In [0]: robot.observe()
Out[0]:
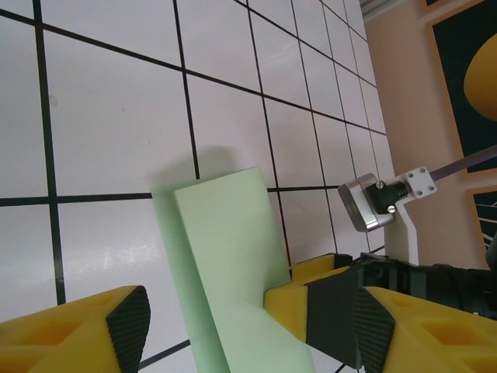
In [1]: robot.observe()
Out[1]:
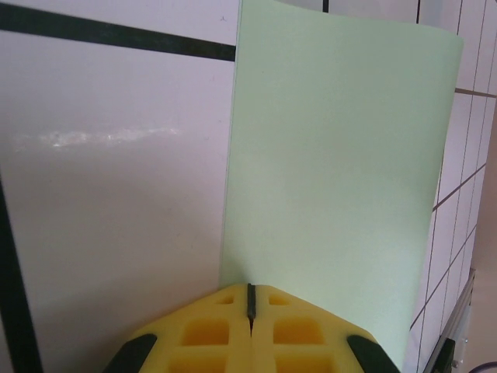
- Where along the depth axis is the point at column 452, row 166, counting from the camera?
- Roughly 297 millimeters.
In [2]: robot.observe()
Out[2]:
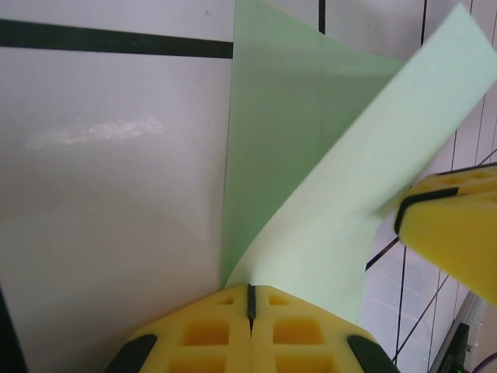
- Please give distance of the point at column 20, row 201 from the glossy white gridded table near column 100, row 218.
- Looks like 14 millimeters.
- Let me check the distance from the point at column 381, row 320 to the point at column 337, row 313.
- Around 69 millimeters.
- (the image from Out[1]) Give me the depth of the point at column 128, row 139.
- Looks like 63 millimeters.
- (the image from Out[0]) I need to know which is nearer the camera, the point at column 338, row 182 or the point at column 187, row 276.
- Pretty sure it's the point at column 187, row 276.
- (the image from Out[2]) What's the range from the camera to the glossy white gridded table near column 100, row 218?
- 61 millimeters.
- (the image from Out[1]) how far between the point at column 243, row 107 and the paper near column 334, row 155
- I'd say 52 millimeters.
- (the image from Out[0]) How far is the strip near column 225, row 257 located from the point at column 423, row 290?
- ~127 millimeters
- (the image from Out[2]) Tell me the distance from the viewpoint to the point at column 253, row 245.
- Somewhere near 93 millimeters.
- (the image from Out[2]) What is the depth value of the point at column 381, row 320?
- Maybe 189 millimeters.
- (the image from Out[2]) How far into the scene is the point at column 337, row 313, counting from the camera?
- Around 140 millimeters.
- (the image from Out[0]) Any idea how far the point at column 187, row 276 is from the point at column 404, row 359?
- Best guess: 167 millimeters.
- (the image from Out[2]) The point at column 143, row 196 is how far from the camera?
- Around 67 millimeters.
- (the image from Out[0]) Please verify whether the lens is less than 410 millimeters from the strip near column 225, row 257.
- Yes
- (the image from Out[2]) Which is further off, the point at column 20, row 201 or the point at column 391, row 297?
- That would be the point at column 391, row 297.
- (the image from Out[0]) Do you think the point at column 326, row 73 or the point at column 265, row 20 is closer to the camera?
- The point at column 265, row 20 is closer.
